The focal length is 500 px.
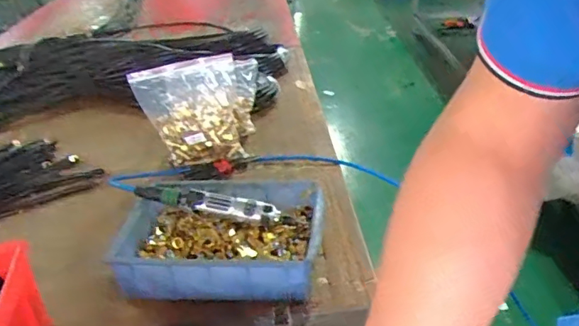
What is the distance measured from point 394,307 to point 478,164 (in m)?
0.112

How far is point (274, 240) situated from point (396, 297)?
43.5cm

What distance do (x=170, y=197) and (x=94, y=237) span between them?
19.1cm

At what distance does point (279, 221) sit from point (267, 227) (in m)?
0.023

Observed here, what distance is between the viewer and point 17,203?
0.992 meters

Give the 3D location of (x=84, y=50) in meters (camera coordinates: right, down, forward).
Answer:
(-0.572, -0.314, 1.396)

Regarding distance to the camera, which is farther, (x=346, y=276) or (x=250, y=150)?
(x=250, y=150)

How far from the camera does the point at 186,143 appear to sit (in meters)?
0.995

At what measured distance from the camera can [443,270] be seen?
1.078 feet

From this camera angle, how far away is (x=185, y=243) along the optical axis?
0.796 meters

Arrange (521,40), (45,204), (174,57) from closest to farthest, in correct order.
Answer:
(521,40), (45,204), (174,57)

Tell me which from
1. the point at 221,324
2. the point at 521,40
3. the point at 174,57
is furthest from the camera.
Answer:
the point at 174,57

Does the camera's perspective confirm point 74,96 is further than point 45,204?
Yes

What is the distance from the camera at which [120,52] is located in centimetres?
139.9

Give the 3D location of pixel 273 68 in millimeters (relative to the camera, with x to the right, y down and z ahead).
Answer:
(-45, -268, 1413)

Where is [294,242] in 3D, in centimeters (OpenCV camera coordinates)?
(0.7, 12.1, 76.5)

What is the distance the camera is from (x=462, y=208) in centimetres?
33.6

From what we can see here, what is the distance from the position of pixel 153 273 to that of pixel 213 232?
13.0 cm

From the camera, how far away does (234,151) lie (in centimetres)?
103.8

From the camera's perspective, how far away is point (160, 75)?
93.7cm

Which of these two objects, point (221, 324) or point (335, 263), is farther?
point (335, 263)

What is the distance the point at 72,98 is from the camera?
56.29 inches

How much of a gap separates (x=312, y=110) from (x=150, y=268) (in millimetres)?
815
